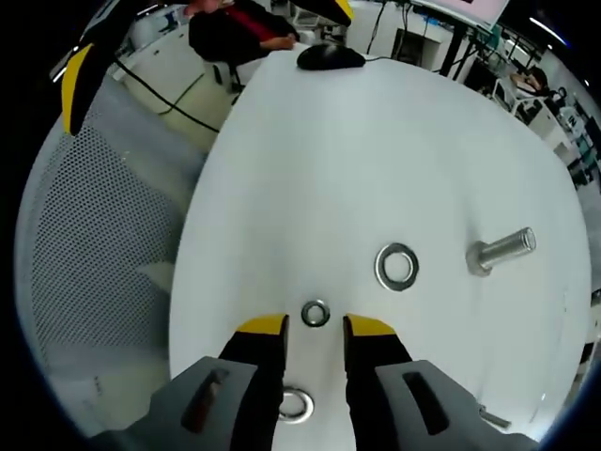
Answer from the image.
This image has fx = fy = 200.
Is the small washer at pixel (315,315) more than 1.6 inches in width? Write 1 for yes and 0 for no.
0
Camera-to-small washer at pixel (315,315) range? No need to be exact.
5 inches
